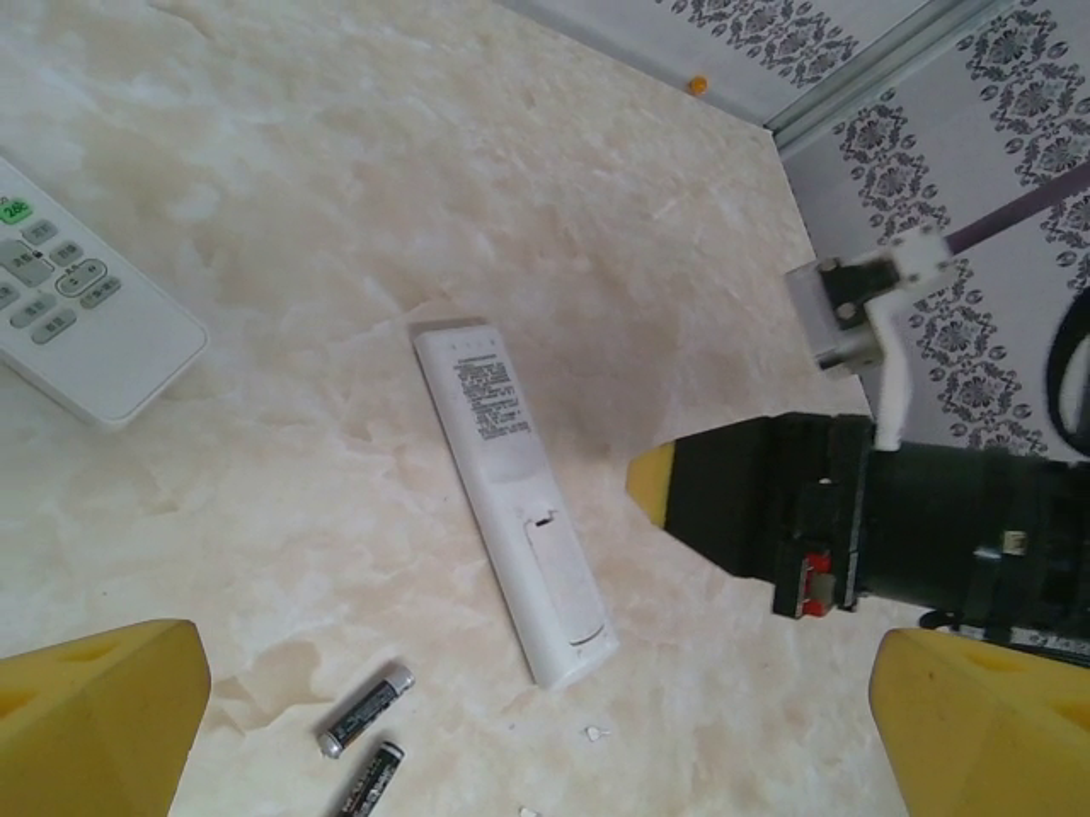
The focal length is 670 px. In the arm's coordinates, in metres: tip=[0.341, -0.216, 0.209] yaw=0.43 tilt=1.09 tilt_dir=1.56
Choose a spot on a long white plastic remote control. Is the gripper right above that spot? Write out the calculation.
Long white plastic remote control: at (547, 579)
Where the gripper would land: (182, 712)
Gap right in the picture ≈ 0.144 m
Gap up in the picture ≈ 0.064 m
Picture right, in the arm's axes = (cos(yaw), sin(yaw)) = (cos(0.43), sin(0.43)) = (0.909, 0.417)
Picture up, in the arm's axes = (-sin(yaw), cos(yaw)) = (-0.417, 0.909)
Move = gap right · picture right + gap up · picture up = 0.144 · (0.909, 0.417) + 0.064 · (-0.417, 0.909) = (0.104, 0.118) m
New position = tip + move = (0.341, -0.216) + (0.104, 0.118) = (0.445, -0.098) m
Distance to move = √(0.104² + 0.118²) = 0.157 m
Lined up (within 0.02 m)? 0.157 ≥ 0.02, so no
